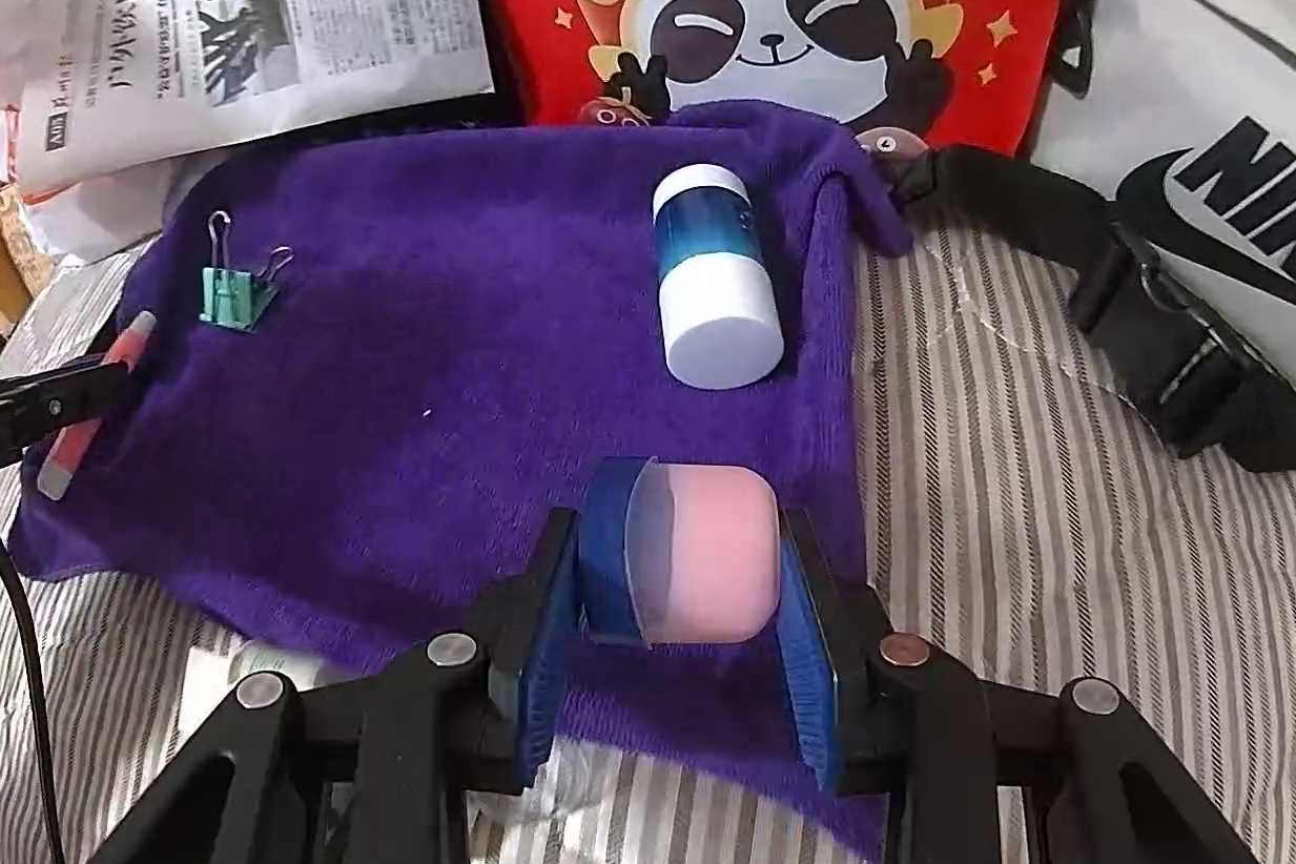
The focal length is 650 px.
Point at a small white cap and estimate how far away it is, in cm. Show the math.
Pixel: (719, 319)
Edge pixels: (713, 252), (729, 388)
Apparent size = √((729 - 713)² + (388 - 252)²) = 137 px
True size ≈ 4.2 cm
Distance = focal length × true size / apparent size = 650 × 4.2 / 137 = 19.9 cm
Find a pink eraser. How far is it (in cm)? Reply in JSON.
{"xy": [702, 528], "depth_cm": 11.1}
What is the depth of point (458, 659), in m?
0.071
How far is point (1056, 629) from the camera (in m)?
0.153
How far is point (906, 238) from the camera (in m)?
0.239
